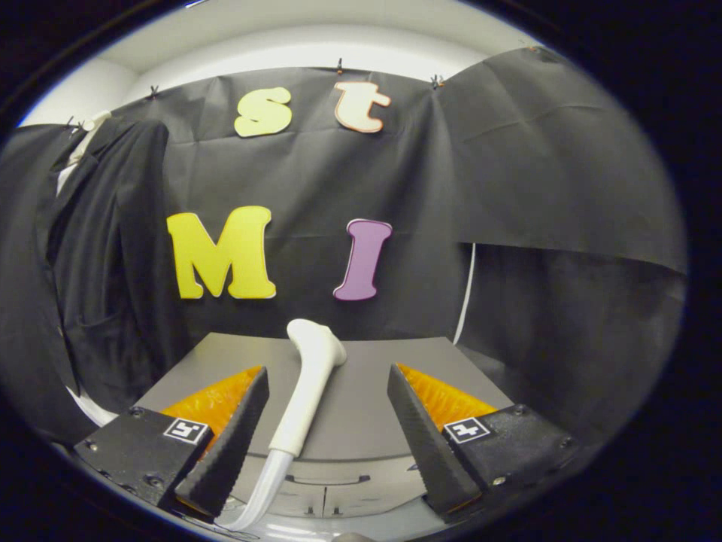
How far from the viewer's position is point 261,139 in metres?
0.612

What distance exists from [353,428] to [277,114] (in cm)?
91.1

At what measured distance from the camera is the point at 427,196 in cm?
75.4

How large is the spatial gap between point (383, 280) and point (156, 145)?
758mm

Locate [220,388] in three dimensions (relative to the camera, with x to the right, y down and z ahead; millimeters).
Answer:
(-73, 72, 102)

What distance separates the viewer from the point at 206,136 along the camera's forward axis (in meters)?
0.566

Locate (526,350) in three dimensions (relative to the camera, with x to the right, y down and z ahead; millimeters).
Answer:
(467, 239, 532)

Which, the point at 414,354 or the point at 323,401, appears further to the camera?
the point at 414,354

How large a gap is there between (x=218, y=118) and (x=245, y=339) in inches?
31.34

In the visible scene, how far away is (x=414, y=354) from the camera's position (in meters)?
0.447

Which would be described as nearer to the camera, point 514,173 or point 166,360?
point 166,360

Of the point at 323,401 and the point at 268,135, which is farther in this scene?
the point at 268,135

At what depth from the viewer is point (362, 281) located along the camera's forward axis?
799mm

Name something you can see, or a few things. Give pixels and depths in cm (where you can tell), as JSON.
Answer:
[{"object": "grey table", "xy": [371, 392], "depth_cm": 32.2}, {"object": "dark garment", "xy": [108, 271]}, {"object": "thin white cord", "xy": [467, 294]}]

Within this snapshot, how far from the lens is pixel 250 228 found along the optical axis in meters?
0.636

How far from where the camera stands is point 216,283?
63.3 cm

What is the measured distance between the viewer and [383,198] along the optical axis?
0.734 meters

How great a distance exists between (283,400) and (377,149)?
77.7cm
